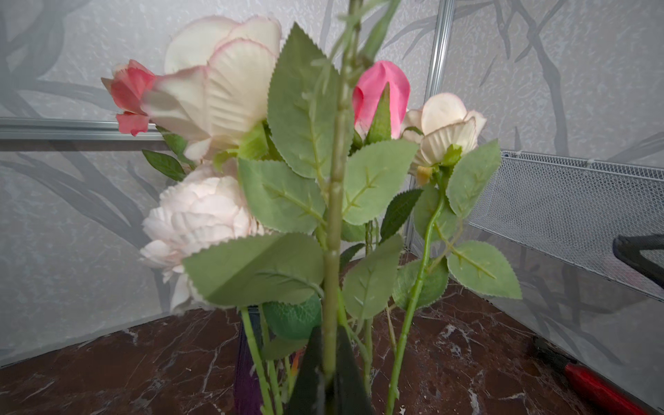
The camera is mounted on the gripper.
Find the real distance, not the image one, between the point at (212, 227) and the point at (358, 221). 6.9 centimeters.
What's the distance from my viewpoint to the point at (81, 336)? 48.0 centimeters.
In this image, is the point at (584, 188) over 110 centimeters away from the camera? No.
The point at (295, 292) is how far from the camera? 12.0 centimeters.
